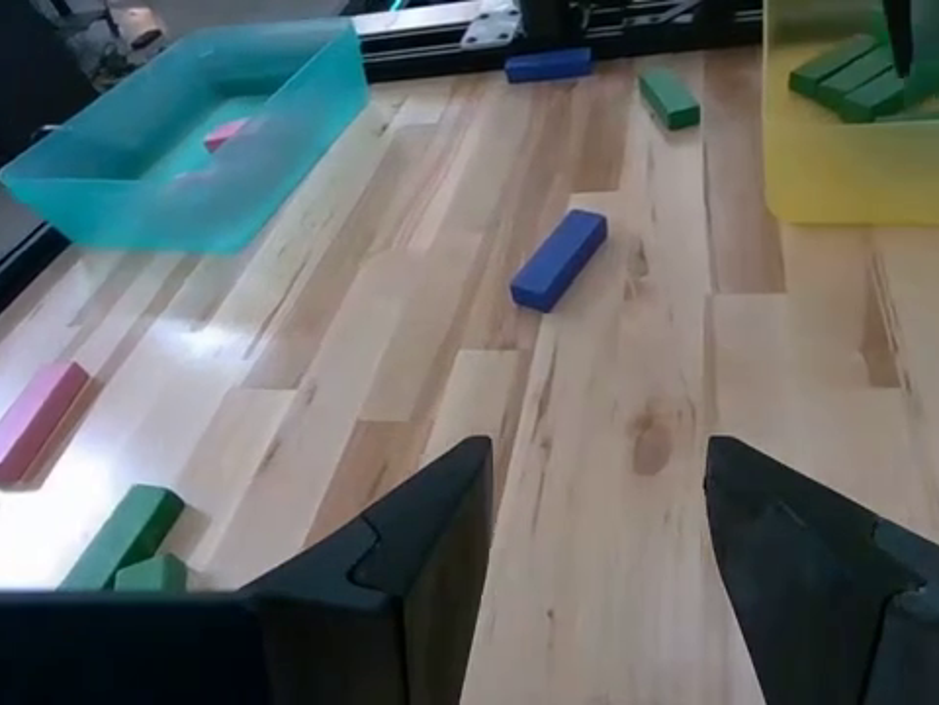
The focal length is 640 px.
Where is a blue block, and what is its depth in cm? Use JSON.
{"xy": [550, 271], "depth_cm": 36.2}
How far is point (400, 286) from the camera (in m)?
0.40
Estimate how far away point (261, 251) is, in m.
0.45
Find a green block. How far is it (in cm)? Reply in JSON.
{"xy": [159, 574], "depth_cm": 27.1}
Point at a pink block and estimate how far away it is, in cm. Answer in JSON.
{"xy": [6, 453], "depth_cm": 33.9}
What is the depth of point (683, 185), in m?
0.42
